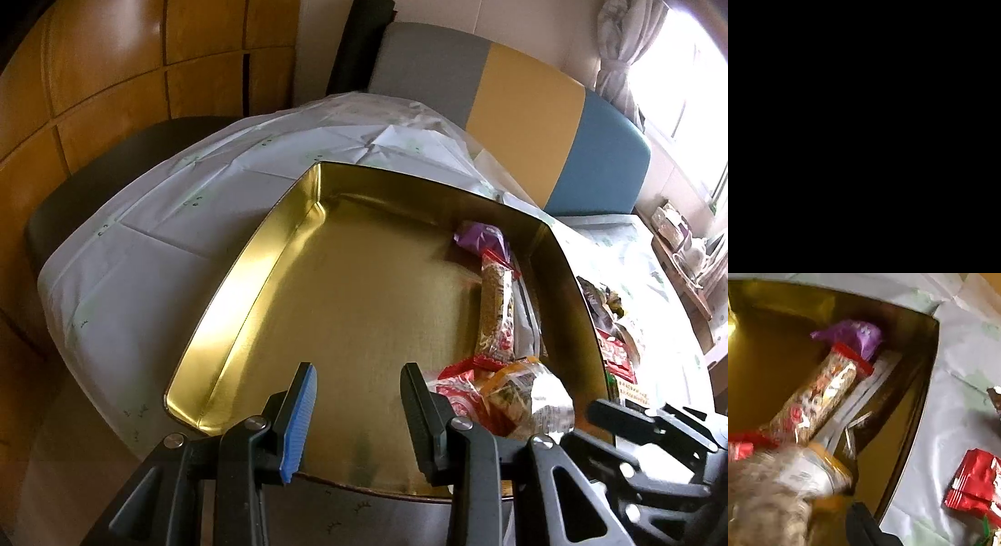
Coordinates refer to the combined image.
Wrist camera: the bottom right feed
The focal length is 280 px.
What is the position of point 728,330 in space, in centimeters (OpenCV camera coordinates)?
(-15.9, -9.9, 30.6)

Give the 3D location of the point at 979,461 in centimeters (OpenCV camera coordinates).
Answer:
(9.9, 4.0, 22.4)

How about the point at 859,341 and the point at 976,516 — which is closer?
the point at 976,516

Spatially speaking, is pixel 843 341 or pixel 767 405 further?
pixel 843 341

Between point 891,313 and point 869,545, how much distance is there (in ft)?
0.794

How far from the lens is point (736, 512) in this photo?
0.134 m

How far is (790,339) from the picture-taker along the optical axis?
0.982 feet

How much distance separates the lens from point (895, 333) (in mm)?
292

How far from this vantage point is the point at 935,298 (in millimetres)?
418

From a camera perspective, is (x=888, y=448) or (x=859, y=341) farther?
(x=859, y=341)

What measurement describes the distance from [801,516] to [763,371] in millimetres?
167

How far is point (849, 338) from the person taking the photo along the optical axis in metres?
0.260

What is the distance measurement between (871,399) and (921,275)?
1.428 feet

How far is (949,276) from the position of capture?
709 millimetres

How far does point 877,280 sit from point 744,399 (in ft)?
1.011

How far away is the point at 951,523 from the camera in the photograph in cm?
19.4

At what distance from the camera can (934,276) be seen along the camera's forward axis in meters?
0.583
